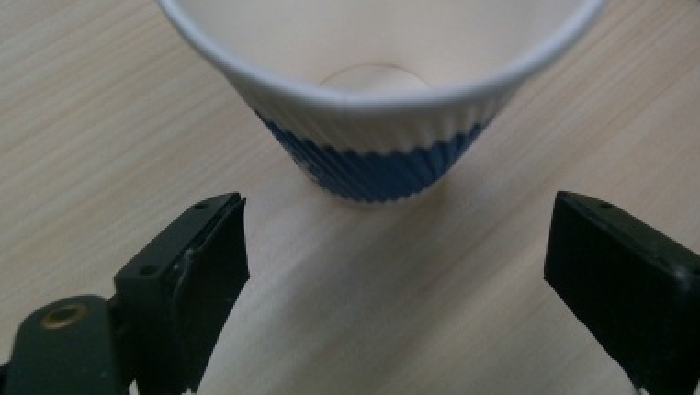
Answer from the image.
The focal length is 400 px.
> Depth estimate for the cup located at 381,79, please. (in metres)
Roughly 0.16 m
> Depth estimate for the spot at pixel 355,302, please. (in metres)
Roughly 0.13 m
> Depth estimate for the spot at pixel 32,294, please. (in metres)
Roughly 0.14 m
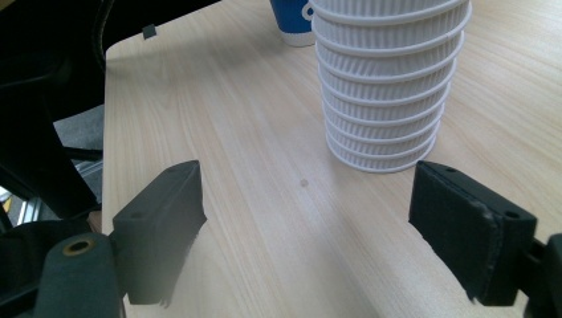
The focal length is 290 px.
> Depth estimate for the spot at pixel 203,54, please. (in metres)
Roughly 0.37 m
> Depth estimate for the spot at pixel 501,129, please. (in metres)
Roughly 0.20 m
> Depth estimate for the blue cup located at 292,20, please. (in metres)
Roughly 0.31 m
